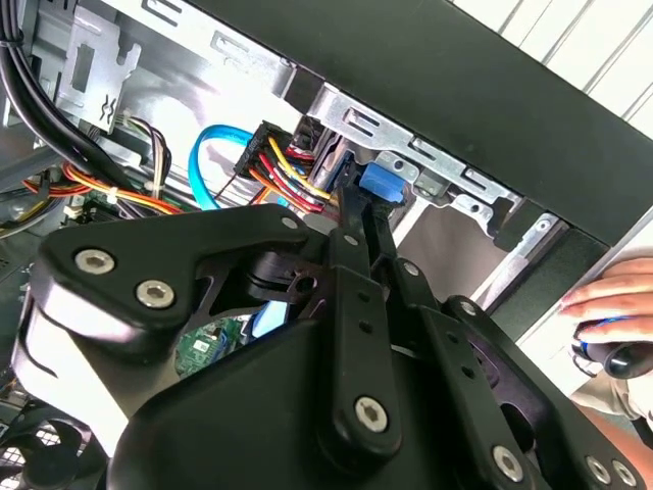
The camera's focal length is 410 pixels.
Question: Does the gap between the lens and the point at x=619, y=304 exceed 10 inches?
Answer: Yes

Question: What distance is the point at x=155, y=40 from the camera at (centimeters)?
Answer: About 27.4 centimeters from the camera.

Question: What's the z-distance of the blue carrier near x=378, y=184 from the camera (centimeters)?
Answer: 15.1 centimeters or so.

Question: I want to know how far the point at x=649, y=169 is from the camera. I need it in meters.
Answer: The depth is 0.133 meters.

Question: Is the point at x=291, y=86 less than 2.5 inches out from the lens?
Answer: No

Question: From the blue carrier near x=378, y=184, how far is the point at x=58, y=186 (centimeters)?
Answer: I'd say 24.3 centimeters.

